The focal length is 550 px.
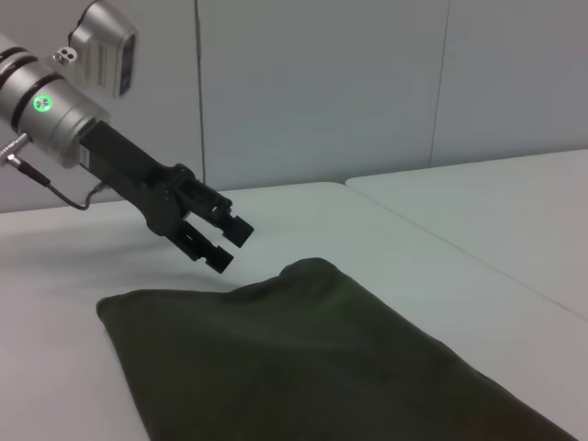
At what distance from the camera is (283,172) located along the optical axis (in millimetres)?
828

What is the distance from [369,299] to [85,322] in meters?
0.234

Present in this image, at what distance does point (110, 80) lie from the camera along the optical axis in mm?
538

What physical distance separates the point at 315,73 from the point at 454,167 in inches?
11.94

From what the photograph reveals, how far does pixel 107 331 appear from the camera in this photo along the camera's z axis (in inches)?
16.99

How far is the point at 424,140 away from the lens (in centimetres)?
91.9

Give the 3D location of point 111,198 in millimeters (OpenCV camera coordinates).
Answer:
(-246, -30, 733)

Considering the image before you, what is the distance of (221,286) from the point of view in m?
0.513

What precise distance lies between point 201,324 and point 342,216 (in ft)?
1.012

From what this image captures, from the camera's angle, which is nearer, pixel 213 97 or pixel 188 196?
pixel 188 196

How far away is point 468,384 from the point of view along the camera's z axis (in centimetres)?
37.5

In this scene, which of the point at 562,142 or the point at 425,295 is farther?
the point at 562,142

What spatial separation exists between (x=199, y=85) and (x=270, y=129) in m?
0.118

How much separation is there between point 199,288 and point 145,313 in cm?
7.2

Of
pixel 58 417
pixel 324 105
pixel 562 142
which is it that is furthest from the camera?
pixel 562 142

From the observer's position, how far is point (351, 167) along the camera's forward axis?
0.877 meters

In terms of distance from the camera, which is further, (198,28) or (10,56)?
(198,28)

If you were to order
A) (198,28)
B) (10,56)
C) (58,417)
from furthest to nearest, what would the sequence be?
(198,28) > (10,56) > (58,417)

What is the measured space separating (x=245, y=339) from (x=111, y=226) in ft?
0.987

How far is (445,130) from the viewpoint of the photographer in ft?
3.053

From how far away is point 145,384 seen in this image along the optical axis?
1.199 feet

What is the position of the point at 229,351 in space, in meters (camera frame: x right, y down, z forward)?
(-0.051, 0.093, 0.402)

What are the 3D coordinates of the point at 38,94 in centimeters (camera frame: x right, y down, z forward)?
(-21.1, -10.3, 45.4)
